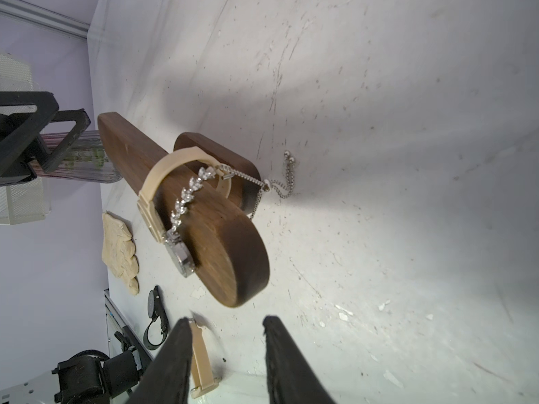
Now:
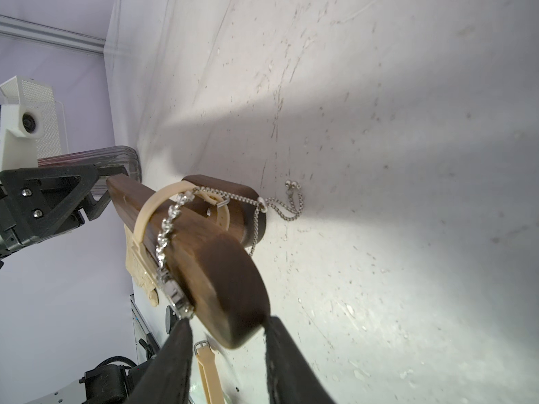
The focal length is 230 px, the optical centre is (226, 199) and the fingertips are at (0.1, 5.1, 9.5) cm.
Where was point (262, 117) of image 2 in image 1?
[261, 92]
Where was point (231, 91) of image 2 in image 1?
[230, 70]
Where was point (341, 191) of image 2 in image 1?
[332, 154]
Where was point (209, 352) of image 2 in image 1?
[196, 328]
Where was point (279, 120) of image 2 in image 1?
[277, 94]
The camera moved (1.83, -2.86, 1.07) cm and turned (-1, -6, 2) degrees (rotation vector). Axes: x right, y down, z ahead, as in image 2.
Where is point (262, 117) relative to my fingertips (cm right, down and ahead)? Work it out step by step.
Match in image 1: (261, 92)
Lens distortion: small, but non-square pixels can throw off triangulation
Estimated depth ≈ 17.3 cm
Right of the camera ≈ 2.8 cm
Down from the camera ≈ -5.8 cm
Offset = (right, down, depth) − fingertips = (2.8, -5.8, 17.3) − (0.1, 5.1, 9.5) = (2.7, -10.9, 7.8) cm
Would closing now pinch that exact spot? no
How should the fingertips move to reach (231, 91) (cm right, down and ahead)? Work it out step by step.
Match in image 1: (230, 70)
Lens distortion: small, but non-square pixels can throw off triangulation
Estimated depth ≈ 20.0 cm
Right of the camera ≈ 0.5 cm
Down from the camera ≈ -8.7 cm
Offset = (right, down, depth) − fingertips = (0.5, -8.7, 20.0) − (0.1, 5.1, 9.5) = (0.4, -13.8, 10.5) cm
Would closing now pinch that exact spot? no
